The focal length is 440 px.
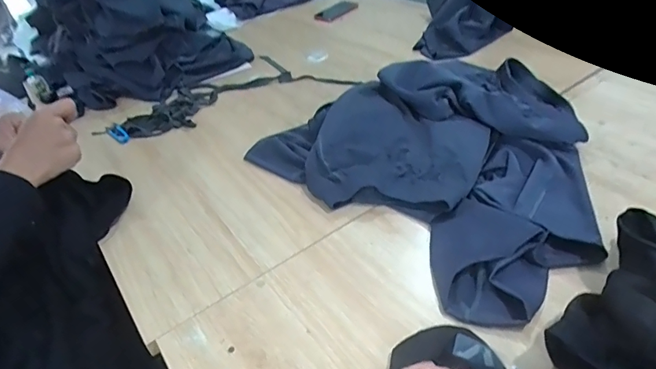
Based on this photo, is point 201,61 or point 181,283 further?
point 201,61

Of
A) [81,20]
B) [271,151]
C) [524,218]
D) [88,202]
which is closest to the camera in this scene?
[524,218]

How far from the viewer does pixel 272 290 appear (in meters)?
0.617

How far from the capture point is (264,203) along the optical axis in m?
0.757

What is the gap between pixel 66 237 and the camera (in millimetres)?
690

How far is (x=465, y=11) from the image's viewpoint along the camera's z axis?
1147 mm

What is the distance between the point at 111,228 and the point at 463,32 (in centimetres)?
91.8

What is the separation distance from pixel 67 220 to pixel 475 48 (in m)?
0.984

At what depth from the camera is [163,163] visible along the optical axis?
879mm

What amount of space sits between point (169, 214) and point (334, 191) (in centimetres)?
27.8

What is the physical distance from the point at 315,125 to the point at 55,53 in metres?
0.794

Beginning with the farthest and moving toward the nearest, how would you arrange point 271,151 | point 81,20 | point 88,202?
point 81,20, point 271,151, point 88,202

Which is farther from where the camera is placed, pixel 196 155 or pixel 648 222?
pixel 196 155

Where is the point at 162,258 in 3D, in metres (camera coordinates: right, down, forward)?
(-0.247, 0.111, 0.662)

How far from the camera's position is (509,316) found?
53.2 cm

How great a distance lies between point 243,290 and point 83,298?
27.9 centimetres

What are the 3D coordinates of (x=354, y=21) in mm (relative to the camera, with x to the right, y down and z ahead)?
(81, -491, 1333)

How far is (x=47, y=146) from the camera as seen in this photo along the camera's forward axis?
2.099 ft

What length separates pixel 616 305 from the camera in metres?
0.450

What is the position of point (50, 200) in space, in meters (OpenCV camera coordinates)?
(-0.420, 0.025, 0.672)

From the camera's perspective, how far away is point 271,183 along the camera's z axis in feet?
2.632

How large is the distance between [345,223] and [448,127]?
0.238 meters

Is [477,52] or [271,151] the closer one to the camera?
[271,151]
